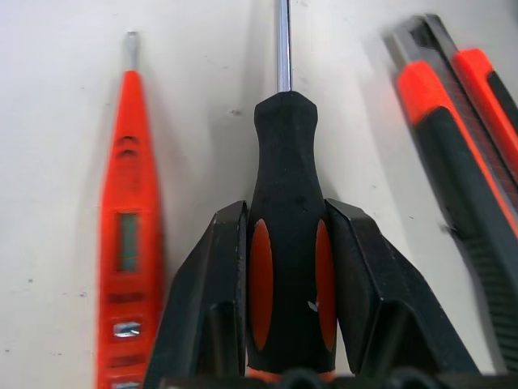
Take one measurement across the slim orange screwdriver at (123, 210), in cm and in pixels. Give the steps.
Actual size: about 1.6 cm
Edge pixels: (101, 210), (159, 211)
Size in the image = sqrt((159 - 101)^2 + (211 - 210)^2) = 58 px
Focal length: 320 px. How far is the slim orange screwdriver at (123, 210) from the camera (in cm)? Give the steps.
Depth = focal length * actual size / size in the image = 320 * 1.6 / 58 = 8.8 cm
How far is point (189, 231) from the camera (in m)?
0.098
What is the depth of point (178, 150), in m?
0.106
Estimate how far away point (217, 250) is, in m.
0.068
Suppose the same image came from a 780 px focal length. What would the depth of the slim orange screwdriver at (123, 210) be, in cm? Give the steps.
Depth = focal length * actual size / size in the image = 780 * 1.6 / 58 = 21.5 cm
